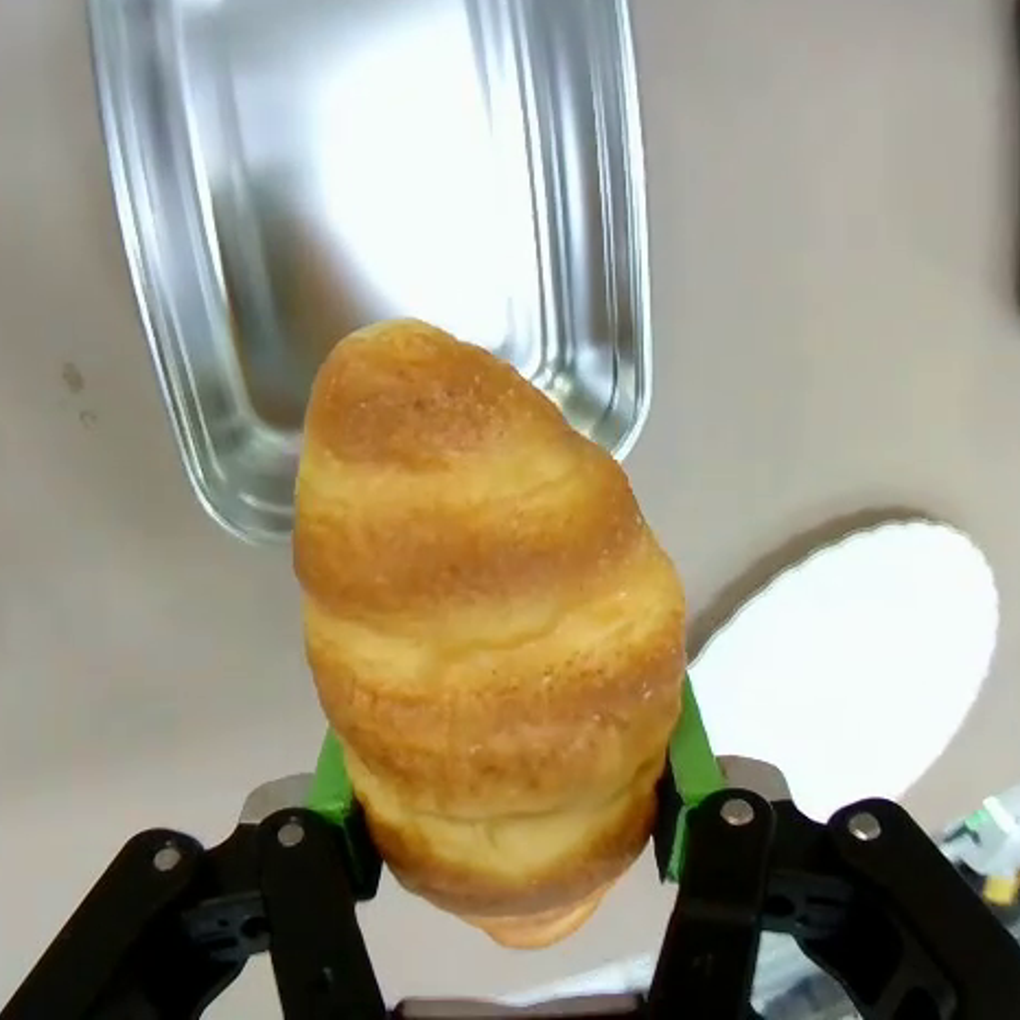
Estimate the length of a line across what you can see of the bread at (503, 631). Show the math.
Physical size ≈ 5.3 cm
Edges: (305, 645), (683, 620)
Size in the image = √((683 - 305)² + (645 - 620)²) = 379 px
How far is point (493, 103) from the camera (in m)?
0.222
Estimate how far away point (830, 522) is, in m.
0.325
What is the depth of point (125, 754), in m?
0.299
